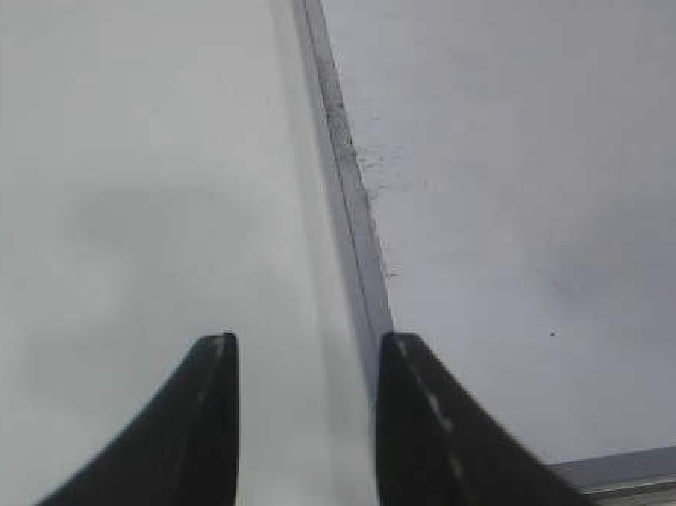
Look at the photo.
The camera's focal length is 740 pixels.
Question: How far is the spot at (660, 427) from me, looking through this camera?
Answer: I'd say 12.7 in.

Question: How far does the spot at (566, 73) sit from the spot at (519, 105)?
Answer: It comes to 1.5 in.

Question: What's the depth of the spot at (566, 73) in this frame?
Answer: Around 17.0 in.

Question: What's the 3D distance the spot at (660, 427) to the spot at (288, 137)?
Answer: approx 9.0 in

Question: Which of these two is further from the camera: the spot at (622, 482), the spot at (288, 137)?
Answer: The farther one is the spot at (288, 137).

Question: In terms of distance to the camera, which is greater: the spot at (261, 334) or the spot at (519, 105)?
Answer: the spot at (519, 105)

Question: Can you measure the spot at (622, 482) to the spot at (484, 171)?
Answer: Roughly 6.4 in.

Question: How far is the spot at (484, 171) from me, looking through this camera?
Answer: The spot at (484, 171) sits about 15.6 in away.

